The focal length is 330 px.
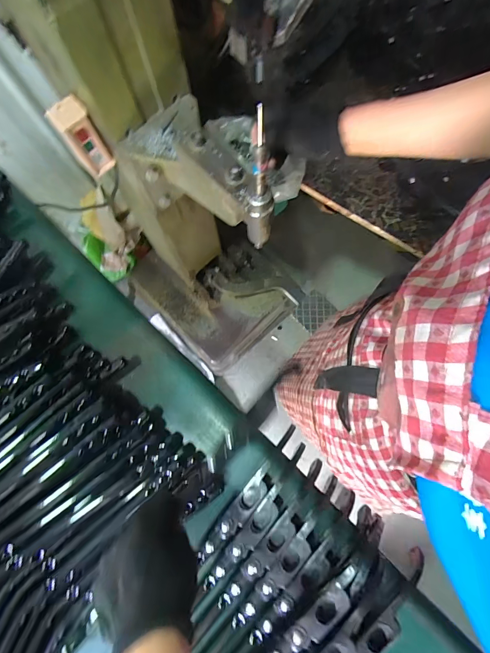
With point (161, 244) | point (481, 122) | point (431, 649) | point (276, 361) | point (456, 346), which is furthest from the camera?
point (276, 361)

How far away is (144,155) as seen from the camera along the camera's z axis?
52.2 cm

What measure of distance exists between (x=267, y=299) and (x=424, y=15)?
81.0cm

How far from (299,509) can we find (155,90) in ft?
2.086

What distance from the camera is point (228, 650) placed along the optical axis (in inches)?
15.34

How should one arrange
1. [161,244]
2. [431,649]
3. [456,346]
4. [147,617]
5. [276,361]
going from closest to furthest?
[456,346] → [147,617] → [431,649] → [161,244] → [276,361]

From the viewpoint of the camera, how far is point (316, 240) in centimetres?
135.2

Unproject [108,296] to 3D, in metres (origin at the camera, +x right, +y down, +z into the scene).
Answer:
(-0.213, -0.047, 0.518)

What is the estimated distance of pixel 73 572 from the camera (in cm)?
39.9

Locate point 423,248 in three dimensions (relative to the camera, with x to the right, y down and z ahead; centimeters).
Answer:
(29.9, -13.1, 54.3)

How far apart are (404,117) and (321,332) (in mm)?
484

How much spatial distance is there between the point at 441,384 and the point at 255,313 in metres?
1.050

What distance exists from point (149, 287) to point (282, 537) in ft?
3.219

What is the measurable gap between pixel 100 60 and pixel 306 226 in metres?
0.974

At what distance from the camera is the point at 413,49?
1.866ft

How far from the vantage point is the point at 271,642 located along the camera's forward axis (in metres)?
0.366

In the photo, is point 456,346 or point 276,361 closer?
point 456,346

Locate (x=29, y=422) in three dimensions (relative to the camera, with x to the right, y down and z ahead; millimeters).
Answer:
(-261, 116, 405)

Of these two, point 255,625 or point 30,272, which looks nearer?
point 255,625

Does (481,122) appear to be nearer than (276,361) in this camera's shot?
Yes

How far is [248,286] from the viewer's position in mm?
1136

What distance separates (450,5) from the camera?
551 mm

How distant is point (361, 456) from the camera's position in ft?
1.164
